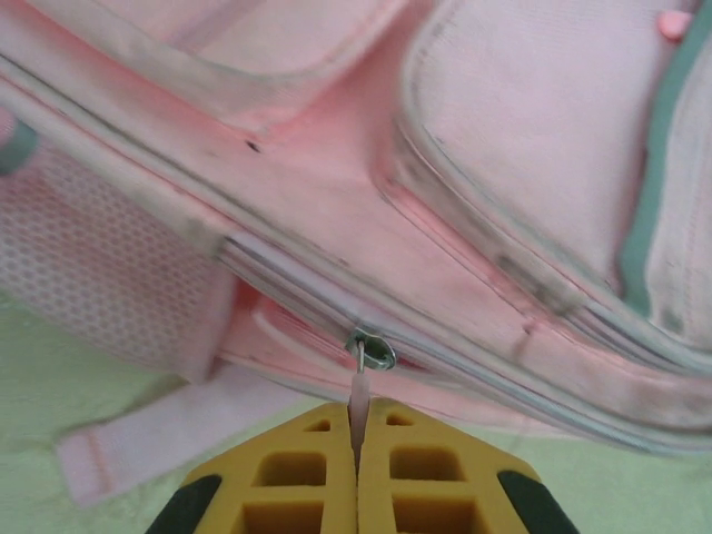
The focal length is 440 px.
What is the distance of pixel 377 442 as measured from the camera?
73mm

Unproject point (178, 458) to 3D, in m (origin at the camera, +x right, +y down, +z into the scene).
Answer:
(-0.067, 0.076, 0.168)

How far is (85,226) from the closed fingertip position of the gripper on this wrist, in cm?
10.5

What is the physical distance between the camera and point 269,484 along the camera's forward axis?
0.072m

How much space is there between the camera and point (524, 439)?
214 mm

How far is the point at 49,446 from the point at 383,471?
152 millimetres

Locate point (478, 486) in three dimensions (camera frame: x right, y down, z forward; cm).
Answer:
(1.8, 3.1, 6.0)

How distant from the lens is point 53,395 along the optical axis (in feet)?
0.528

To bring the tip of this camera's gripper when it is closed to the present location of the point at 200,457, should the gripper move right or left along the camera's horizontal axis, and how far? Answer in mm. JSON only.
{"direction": "left", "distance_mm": 60}

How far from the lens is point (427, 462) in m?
0.073

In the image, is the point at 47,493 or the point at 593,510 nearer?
the point at 47,493

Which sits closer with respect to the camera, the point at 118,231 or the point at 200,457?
the point at 118,231

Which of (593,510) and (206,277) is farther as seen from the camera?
(593,510)

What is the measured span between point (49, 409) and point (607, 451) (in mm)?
262

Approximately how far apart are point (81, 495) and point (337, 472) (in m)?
0.143

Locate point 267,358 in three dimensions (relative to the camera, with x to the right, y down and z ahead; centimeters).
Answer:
(-3.2, 3.6, 16.7)

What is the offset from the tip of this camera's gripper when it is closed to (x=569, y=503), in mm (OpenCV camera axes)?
(108, 85, 120)

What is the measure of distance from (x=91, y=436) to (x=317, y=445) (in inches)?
5.21

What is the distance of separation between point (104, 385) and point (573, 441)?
0.223 meters

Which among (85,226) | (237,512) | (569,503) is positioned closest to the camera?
(237,512)

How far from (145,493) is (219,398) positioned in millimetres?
42

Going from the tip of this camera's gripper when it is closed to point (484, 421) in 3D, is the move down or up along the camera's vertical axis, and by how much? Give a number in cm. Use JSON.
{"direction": "down", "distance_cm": 3.8}

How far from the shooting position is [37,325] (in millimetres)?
165

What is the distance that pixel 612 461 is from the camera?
0.745ft

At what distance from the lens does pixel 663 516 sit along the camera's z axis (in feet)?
0.750

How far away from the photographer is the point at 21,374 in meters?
0.160

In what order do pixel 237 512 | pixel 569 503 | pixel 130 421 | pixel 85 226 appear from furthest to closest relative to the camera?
pixel 569 503, pixel 130 421, pixel 85 226, pixel 237 512
